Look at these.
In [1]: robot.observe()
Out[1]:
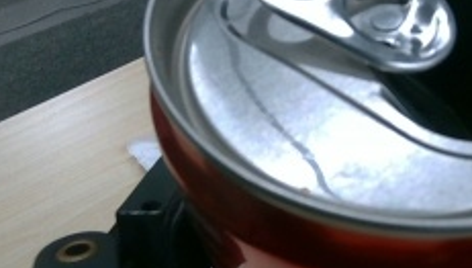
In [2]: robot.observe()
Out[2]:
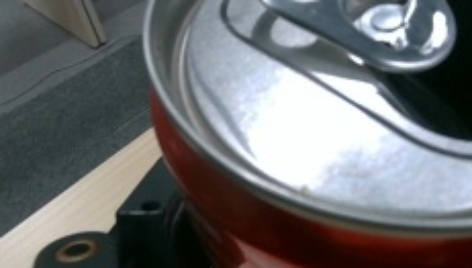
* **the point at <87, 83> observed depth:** 63.3 in
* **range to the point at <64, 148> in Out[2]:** 55.6 in
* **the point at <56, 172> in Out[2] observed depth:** 53.1 in
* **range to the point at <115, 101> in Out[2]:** 60.0 in
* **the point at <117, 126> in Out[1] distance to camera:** 14.5 in
